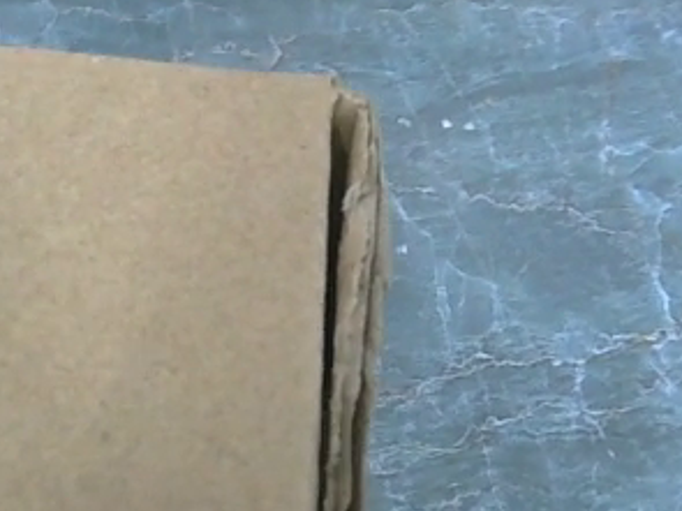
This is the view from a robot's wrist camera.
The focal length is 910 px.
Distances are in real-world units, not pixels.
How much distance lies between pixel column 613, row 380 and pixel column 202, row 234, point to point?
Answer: 0.200 m
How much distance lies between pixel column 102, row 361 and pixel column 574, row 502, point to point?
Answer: 0.200 m
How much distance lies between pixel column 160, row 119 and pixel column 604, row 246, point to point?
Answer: 0.205 m
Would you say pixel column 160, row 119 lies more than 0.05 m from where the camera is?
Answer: yep
